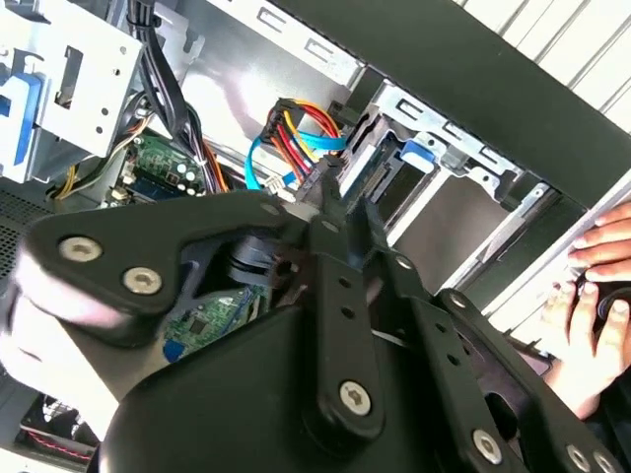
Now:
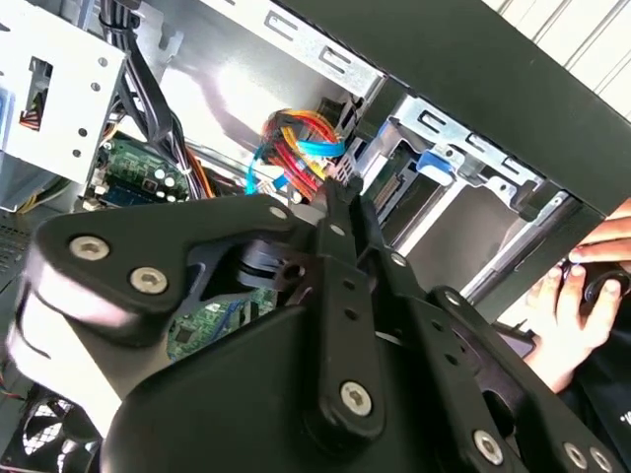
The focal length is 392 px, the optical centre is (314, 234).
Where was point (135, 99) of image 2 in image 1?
[157, 93]
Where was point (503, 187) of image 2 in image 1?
[486, 178]
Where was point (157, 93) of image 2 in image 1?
[173, 84]
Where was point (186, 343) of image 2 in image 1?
[200, 334]
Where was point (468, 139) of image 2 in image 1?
[445, 127]
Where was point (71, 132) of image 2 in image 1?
[95, 111]
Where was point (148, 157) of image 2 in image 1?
[172, 152]
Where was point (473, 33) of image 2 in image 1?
[442, 26]
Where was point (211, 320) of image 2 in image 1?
[224, 313]
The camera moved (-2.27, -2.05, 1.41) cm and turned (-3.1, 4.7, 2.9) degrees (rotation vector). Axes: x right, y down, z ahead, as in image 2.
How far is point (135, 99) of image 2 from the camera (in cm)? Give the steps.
Match in image 1: (157, 93)
Lens distortion: small
Without the rotation = (157, 93) rotated by (3.1, -4.7, -2.9) degrees = (106, 72)
Disparity in x = 106 - 135 = -29 px
Pixels from centre = 106 - 314 = -208 px
Depth = (focal length * move right - pixels from centre * move ahead) / disparity = (392 * (-2.27) - (-208) * 1.41) / (-29) = (-889.84 - (-293.28)) / (-29) = -596.56 / (-29) = 20.6 cm
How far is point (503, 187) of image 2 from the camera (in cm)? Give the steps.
Match in image 1: (486, 178)
Lens distortion: small
Without the rotation = (486, 178) rotated by (3.1, -4.7, -2.9) degrees = (447, 151)
Disparity in x = 447 - 503 = -56 px
Pixels from centre = 447 - 314 = 133 px
Depth = (focal length * move right - pixels from centre * move ahead) / disparity = (392 * (-2.27) - 133 * 1.41) / (-56) = (-889.84 - 187.53) / (-56) = -1077.37 / (-56) = 19.2 cm
